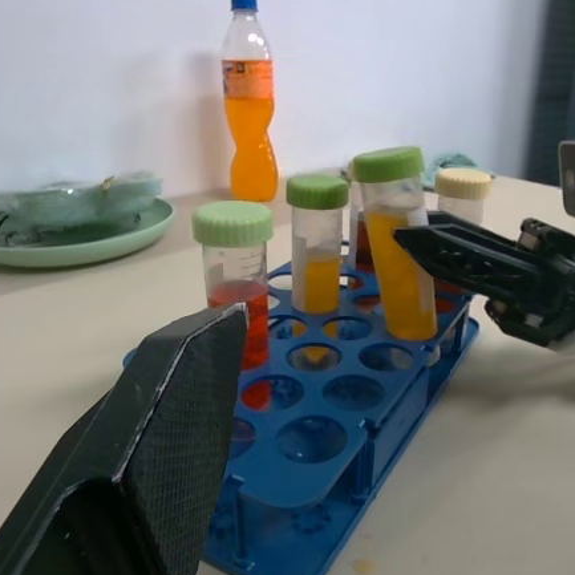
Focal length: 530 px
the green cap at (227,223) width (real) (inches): 1.3
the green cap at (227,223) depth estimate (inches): 8.6
